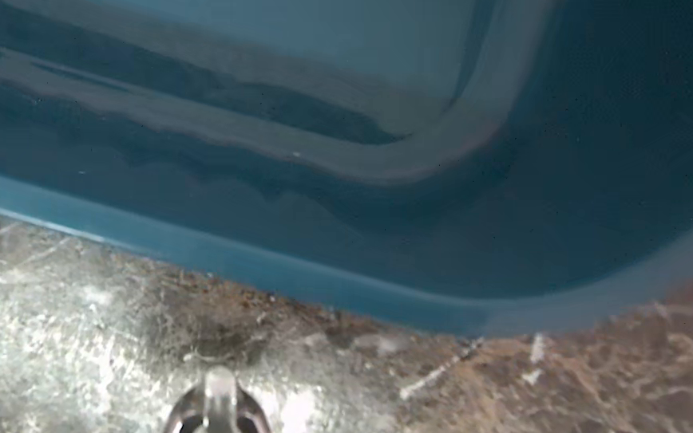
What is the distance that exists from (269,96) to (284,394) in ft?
0.25

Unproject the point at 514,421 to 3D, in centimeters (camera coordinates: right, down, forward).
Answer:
(4.3, 5.2, 16.8)

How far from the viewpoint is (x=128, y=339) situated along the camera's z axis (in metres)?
0.14

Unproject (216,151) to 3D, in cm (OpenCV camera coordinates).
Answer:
(-3.3, -1.5, 13.1)

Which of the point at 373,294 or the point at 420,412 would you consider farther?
the point at 420,412

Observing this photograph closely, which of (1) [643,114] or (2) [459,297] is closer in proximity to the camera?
(2) [459,297]

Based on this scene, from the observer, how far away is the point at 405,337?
158mm

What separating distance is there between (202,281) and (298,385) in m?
0.04

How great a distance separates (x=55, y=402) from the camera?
0.456ft

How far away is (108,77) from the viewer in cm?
12.6

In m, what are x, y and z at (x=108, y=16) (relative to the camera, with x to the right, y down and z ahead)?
(-0.060, -0.048, 0.125)

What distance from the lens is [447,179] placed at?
14.5cm

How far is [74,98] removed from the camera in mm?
123

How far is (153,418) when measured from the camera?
14.6cm

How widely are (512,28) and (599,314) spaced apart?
8.1cm

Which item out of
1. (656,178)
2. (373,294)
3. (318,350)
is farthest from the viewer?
(318,350)

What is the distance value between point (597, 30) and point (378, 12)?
1.84 inches

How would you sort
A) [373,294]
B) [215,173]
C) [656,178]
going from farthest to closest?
[215,173] → [656,178] → [373,294]

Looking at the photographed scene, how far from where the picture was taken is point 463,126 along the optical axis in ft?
0.48

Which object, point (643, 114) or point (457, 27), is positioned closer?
point (643, 114)

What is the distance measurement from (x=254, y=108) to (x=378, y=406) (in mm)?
84

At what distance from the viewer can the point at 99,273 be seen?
0.14 metres

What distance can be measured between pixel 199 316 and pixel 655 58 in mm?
113
